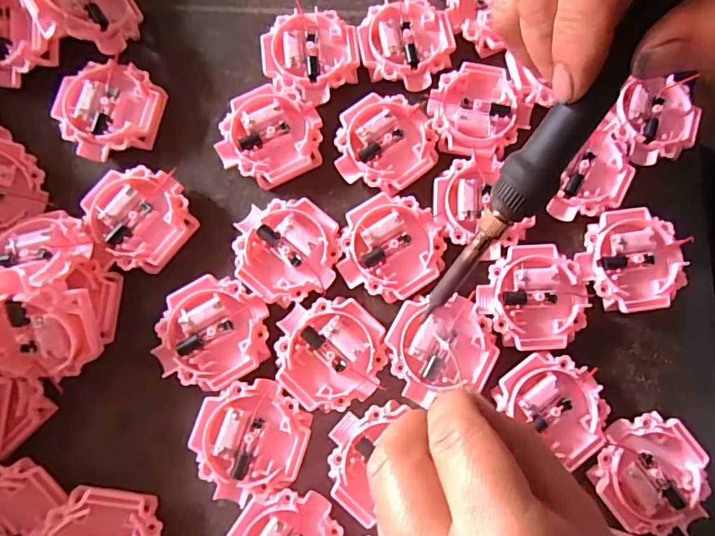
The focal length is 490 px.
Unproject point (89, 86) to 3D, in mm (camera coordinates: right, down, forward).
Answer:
(-140, -96, 278)

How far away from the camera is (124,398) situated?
26.5 cm

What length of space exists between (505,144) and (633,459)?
169mm

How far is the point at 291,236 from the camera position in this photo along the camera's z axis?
0.254 meters

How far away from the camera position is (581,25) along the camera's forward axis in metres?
0.140

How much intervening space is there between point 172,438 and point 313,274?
108mm

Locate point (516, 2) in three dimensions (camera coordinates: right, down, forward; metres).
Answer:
(0.055, -0.091, 0.163)

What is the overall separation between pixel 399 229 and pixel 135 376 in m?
0.154

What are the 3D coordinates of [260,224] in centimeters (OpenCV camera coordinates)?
(-4.8, -2.2, 25.7)

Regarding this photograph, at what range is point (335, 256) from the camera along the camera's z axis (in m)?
0.252

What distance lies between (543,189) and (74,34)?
249 mm

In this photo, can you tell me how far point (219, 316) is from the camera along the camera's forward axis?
251 millimetres

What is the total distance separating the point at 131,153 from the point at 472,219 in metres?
0.189

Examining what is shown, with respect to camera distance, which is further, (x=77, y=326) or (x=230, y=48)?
(x=230, y=48)

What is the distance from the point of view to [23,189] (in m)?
0.271

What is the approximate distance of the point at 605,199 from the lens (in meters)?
0.244

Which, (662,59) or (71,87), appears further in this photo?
(71,87)

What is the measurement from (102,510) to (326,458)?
0.329ft

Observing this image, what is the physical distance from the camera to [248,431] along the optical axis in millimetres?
240

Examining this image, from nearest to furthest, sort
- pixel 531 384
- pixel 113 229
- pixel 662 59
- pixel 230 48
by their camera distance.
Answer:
pixel 662 59, pixel 531 384, pixel 113 229, pixel 230 48

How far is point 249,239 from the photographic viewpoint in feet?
0.840

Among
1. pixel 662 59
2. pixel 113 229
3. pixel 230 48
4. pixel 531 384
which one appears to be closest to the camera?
pixel 662 59

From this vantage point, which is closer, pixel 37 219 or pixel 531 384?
pixel 531 384
